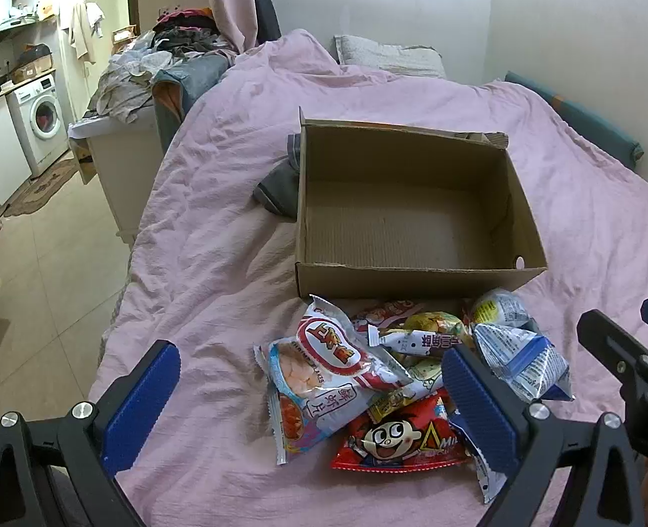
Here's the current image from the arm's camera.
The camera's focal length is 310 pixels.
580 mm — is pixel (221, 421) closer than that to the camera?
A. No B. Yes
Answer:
B
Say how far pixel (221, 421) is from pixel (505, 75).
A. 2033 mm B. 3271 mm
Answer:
A
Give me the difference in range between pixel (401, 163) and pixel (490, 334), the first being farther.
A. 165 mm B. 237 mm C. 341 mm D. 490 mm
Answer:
A
